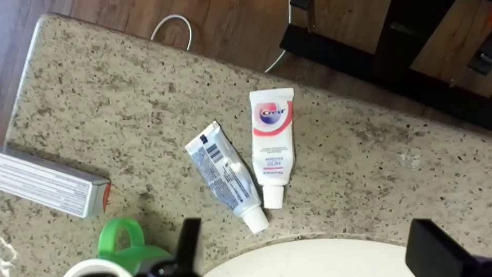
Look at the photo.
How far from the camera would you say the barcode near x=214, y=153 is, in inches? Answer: 13.1 in
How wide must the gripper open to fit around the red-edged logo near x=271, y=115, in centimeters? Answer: 3.1 cm
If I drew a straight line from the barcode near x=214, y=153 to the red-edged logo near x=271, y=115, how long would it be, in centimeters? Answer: 5.9 cm
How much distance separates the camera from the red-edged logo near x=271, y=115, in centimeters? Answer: 32.1 cm
